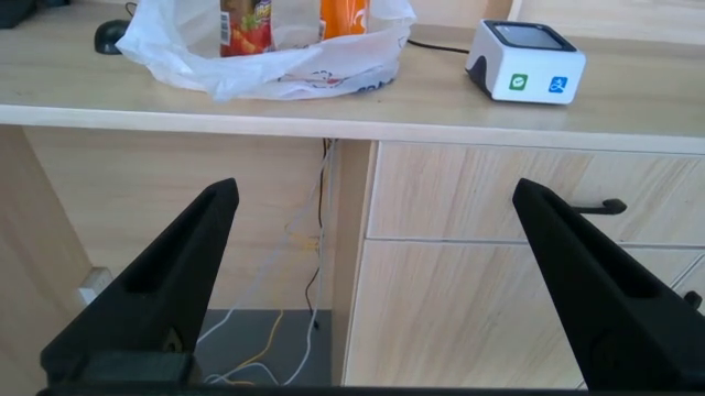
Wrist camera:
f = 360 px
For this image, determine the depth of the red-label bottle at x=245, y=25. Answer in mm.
378 mm

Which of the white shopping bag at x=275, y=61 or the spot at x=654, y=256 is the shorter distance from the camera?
the white shopping bag at x=275, y=61

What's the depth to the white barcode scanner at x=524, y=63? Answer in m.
0.384 m

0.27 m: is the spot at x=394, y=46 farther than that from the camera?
yep

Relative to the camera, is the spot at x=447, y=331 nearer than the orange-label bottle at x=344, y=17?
nope

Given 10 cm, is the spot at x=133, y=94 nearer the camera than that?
nope

